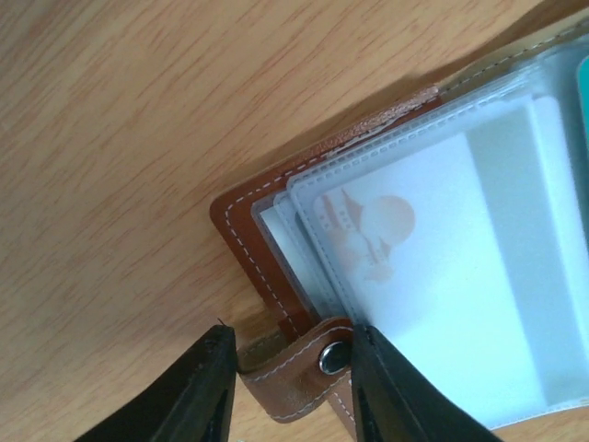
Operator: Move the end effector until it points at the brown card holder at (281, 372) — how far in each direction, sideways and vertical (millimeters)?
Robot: Left by 3 mm, then down by 1 mm
